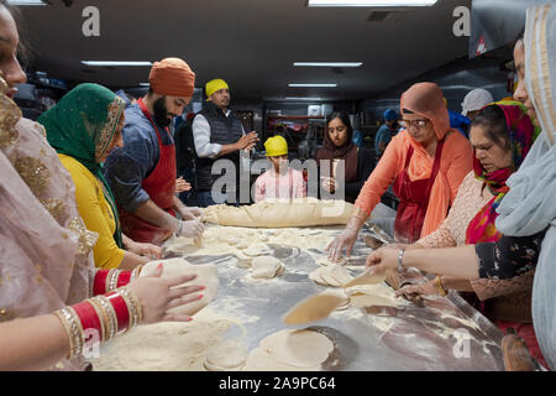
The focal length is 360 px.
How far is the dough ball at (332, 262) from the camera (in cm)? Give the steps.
Opposite edges: (315, 261), (347, 261)
Physical size ~ 16.5 cm
Size in pixels = 347 - 315 = 32 px
Depth = focal length * physical size / size in pixels = 360 * 16.5 / 32 = 185.6 cm
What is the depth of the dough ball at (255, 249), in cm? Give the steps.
Opposite edges: (242, 252), (269, 247)
Physical size ~ 15.0 cm
Size in pixels = sqrt((269 - 242)**2 + (252 - 247)**2) = 27 px
Depth = focal length * physical size / size in pixels = 360 * 15.0 / 27 = 200.0 cm
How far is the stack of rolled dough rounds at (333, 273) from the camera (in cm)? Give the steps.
Opposite edges: (310, 272), (353, 277)
Physical size ~ 18.9 cm
Size in pixels = sqrt((353 - 310)**2 + (277 - 272)**2) = 43 px
Depth = focal length * physical size / size in pixels = 360 * 18.9 / 43 = 158.2 cm
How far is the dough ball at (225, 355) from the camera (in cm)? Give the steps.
Opposite edges: (204, 355), (247, 355)
Physical size ~ 11.5 cm
Size in pixels = 247 - 204 = 43 px
Depth = focal length * physical size / size in pixels = 360 * 11.5 / 43 = 96.3 cm
